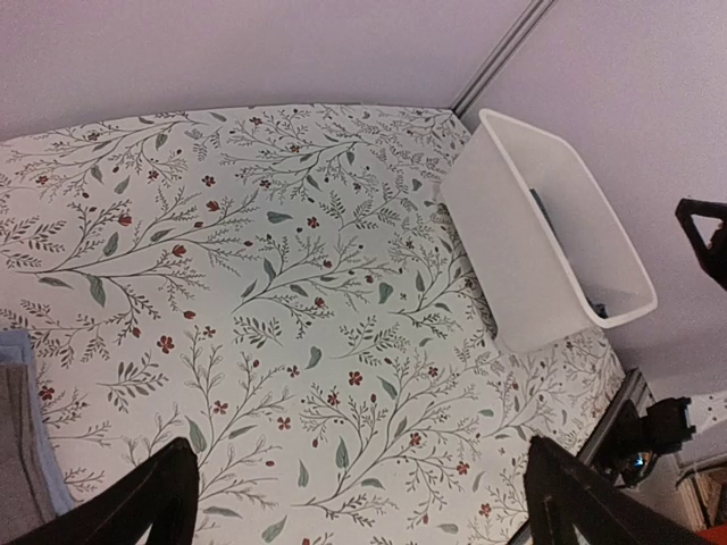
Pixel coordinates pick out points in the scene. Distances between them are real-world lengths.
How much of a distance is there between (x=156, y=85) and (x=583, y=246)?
726 millimetres

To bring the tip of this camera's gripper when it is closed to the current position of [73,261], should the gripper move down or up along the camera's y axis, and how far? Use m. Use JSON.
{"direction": "up", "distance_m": 0.058}

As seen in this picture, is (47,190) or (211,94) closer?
(47,190)

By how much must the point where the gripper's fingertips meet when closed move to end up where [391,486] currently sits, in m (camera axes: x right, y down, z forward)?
(0.032, 0.172, 0.259)

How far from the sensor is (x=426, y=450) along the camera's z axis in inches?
15.37

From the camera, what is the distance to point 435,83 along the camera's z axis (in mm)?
755

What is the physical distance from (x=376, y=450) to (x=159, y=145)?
447 millimetres

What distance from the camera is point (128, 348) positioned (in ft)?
1.022

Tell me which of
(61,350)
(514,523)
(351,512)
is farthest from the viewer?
(514,523)

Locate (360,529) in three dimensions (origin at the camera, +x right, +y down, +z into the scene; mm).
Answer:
(1, 254, 316)

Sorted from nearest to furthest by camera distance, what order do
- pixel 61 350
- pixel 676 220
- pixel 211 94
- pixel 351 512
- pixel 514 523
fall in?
pixel 61 350 → pixel 351 512 → pixel 514 523 → pixel 211 94 → pixel 676 220

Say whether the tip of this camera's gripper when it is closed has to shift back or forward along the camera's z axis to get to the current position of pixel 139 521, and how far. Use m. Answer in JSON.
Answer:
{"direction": "back", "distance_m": 0.033}

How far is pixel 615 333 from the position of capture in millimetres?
706

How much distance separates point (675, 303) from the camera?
1.923 feet

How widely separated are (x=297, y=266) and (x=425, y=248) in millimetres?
201

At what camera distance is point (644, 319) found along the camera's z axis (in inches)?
25.42

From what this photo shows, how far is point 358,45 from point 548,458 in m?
0.633

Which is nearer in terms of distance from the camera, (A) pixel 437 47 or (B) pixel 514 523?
(B) pixel 514 523

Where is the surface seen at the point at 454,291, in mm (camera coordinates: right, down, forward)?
(133, 33, 533)

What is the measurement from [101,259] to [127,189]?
98 millimetres

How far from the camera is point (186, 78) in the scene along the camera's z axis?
454mm

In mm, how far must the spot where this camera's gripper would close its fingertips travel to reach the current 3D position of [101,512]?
65

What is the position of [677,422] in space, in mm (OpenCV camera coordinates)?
(477, 234, 413)

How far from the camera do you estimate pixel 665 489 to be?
0.530 metres

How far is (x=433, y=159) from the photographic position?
0.684 meters

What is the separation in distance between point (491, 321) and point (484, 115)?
295 mm
